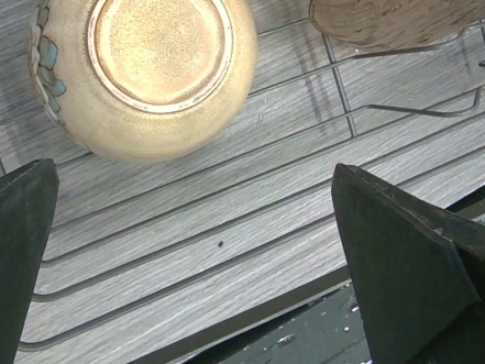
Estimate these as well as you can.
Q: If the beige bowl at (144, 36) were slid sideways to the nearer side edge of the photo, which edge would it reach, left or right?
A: left
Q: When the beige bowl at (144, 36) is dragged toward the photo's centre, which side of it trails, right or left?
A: left
